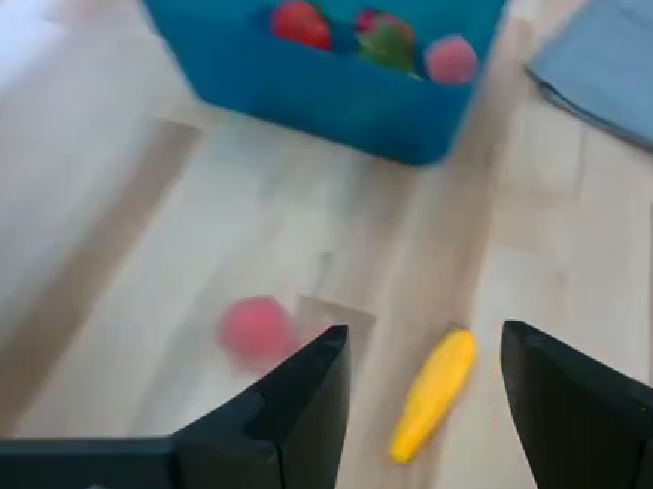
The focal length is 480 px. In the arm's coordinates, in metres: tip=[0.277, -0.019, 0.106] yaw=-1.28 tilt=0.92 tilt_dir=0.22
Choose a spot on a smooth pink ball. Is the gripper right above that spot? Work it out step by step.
Smooth pink ball: at (257, 334)
Spot straight below the gripper: (379, 449)
Error right in the image: about -0.054 m
Error up in the image: about 0.040 m
Image right, in the arm's axes = (cos(yaw), sin(yaw)) = (cos(-1.28), sin(-1.28)) = (0.287, -0.958)
Image up, in the arm's axes = (-sin(yaw), cos(yaw)) = (0.958, 0.287)
Move = error right * image right + error up * image up = -0.054 * (0.287, -0.958) + 0.040 * (0.958, 0.287) = (0.023, 0.063) m
Target = tip + move = (0.277, -0.019) + (0.023, 0.063) = (0.300, 0.044) m
Distance to move = sqrt(0.023^2 + 0.063^2) = 0.067 m
Lined up (within 0.02 m)? 0.067 >= 0.02, so no
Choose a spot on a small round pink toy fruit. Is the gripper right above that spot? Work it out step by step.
Small round pink toy fruit: at (449, 55)
Spot straight below the gripper: (379, 449)
Error right in the image: about 0.039 m
Error up in the image: about 0.217 m
Image right, in the arm's axes = (cos(yaw), sin(yaw)) = (cos(-1.28), sin(-1.28)) = (0.287, -0.958)
Image up, in the arm's axes = (-sin(yaw), cos(yaw)) = (0.958, 0.287)
Move = error right * image right + error up * image up = 0.039 * (0.287, -0.958) + 0.217 * (0.958, 0.287) = (0.219, 0.025) m
Target = tip + move = (0.277, -0.019) + (0.219, 0.025) = (0.496, 0.006) m
Distance to move = sqrt(0.219^2 + 0.025^2) = 0.220 m
Lined up (within 0.02 m)? 0.220 >= 0.02, so no
